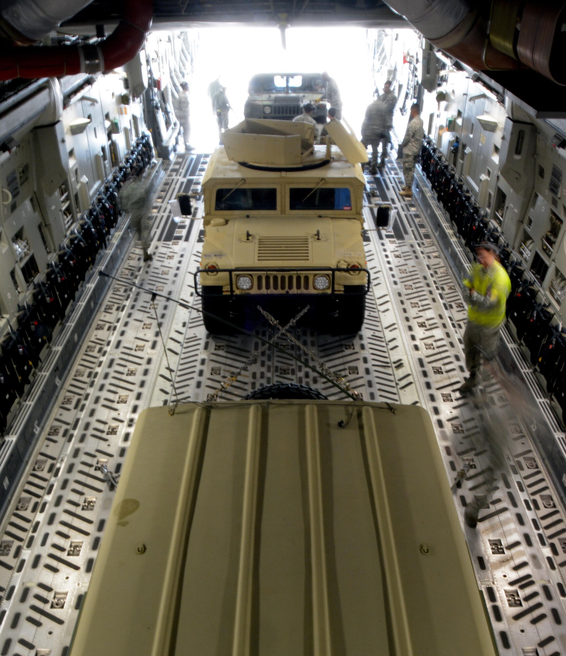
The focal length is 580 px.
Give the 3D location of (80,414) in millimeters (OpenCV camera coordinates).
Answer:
(-1922, 820, 5543)

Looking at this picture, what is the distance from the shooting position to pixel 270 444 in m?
3.08

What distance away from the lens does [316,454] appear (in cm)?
298

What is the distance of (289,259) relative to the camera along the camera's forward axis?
601cm

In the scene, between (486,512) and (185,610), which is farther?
(486,512)

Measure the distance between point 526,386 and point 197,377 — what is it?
3.26 metres

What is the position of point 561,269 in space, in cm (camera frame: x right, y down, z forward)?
(274, -58, 575)

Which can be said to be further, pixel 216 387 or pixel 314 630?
pixel 216 387

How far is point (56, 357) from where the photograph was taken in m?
5.98

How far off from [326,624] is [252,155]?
536cm

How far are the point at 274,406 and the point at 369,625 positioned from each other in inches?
51.7

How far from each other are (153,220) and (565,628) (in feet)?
25.2

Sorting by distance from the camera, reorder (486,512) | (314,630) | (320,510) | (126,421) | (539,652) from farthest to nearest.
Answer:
(126,421)
(486,512)
(539,652)
(320,510)
(314,630)

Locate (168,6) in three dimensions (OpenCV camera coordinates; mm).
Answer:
(-1565, -4415, 8016)

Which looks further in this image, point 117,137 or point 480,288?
point 117,137

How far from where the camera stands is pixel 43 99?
6109 mm

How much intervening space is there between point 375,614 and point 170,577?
85cm

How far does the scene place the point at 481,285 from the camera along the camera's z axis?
5.10 metres

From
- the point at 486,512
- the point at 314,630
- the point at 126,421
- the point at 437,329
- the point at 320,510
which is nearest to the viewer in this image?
the point at 314,630

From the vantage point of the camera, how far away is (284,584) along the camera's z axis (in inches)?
95.3

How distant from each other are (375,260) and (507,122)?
2.37 meters

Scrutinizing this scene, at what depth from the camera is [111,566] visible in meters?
2.51

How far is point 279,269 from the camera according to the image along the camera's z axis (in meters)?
5.86
